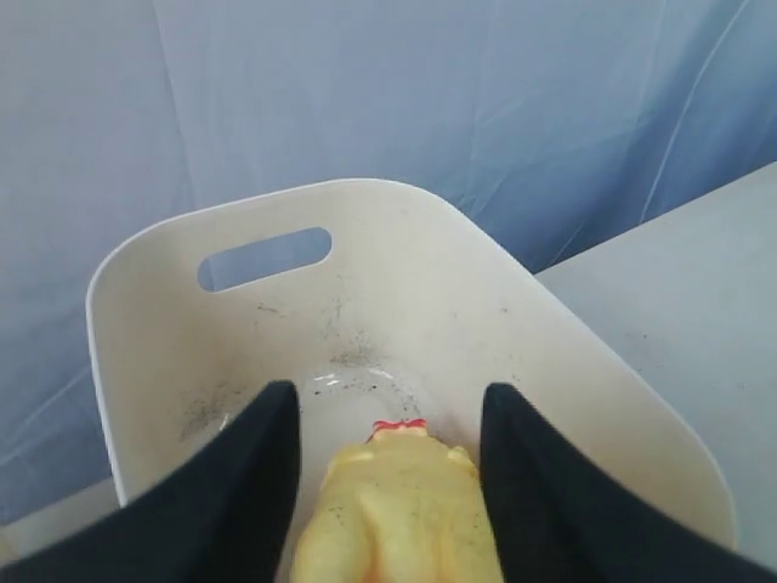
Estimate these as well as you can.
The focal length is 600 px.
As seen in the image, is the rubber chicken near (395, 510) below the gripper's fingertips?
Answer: Yes.
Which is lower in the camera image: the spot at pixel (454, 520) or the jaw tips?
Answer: The spot at pixel (454, 520).
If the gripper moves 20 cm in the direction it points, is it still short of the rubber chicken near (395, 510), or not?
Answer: No.
